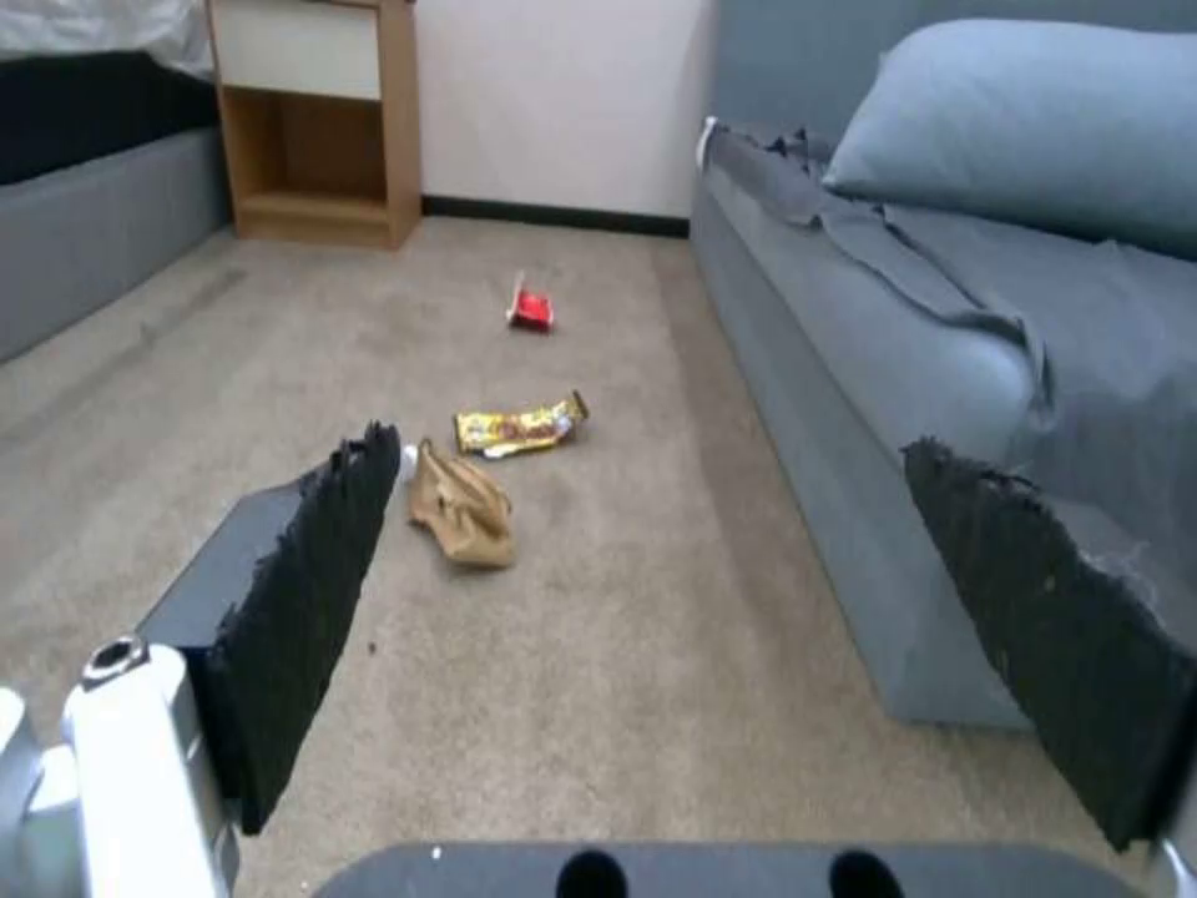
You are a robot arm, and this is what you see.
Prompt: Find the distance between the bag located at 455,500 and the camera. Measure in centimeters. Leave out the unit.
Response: 71.6

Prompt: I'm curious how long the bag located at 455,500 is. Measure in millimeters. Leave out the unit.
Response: 163

